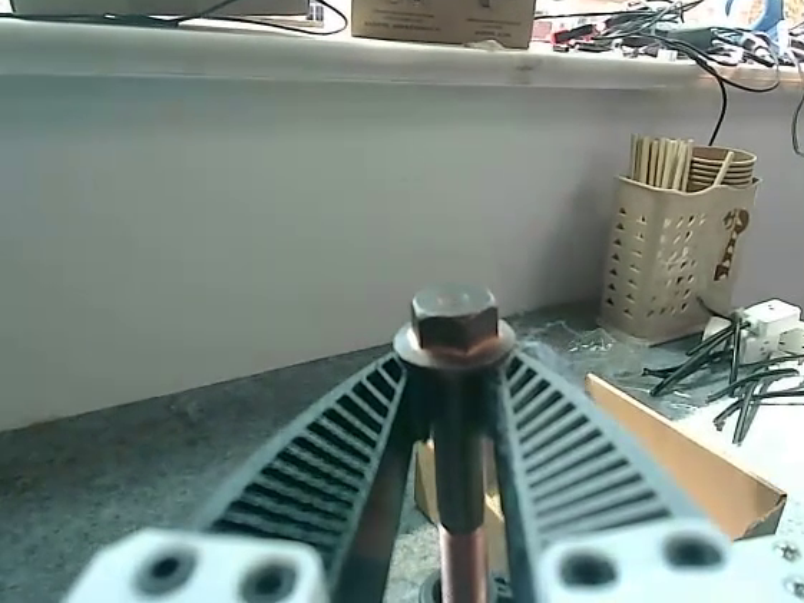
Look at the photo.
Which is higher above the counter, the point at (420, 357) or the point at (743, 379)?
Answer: point at (420, 357)
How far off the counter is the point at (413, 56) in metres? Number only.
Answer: 0.236
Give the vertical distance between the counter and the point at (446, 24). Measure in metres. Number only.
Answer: 0.261
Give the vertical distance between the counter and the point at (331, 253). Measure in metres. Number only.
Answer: 0.069
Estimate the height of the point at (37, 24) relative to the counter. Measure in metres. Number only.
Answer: 0.250
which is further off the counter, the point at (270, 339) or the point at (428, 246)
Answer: point at (428, 246)
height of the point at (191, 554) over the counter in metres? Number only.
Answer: 0.221
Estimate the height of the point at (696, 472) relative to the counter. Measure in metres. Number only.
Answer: 0.029
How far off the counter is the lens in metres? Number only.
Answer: 0.283
